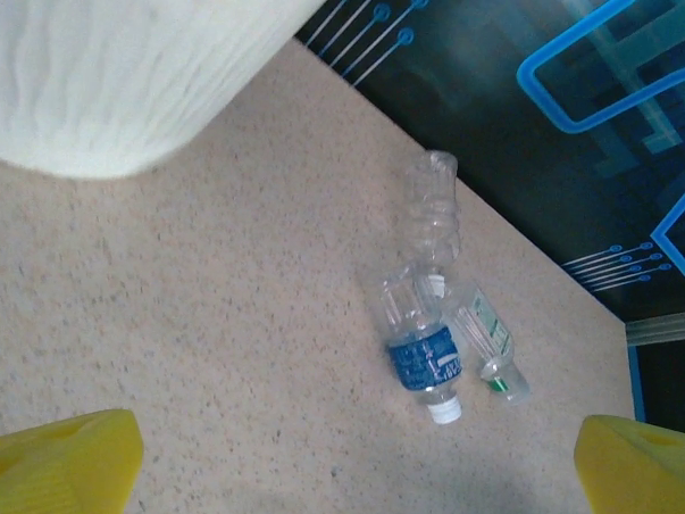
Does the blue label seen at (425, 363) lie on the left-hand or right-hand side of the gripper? Right, that's it.
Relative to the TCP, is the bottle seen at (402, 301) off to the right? Yes.
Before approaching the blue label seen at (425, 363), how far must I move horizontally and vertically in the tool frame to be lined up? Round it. You'd move 6 cm right and 19 cm down.
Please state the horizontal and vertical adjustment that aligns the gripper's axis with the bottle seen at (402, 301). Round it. Shift 4 cm right and 14 cm down.
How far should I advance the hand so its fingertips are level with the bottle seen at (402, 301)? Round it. Looks like 29 cm.
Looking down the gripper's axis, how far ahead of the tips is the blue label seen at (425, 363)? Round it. Roughly 26 cm.
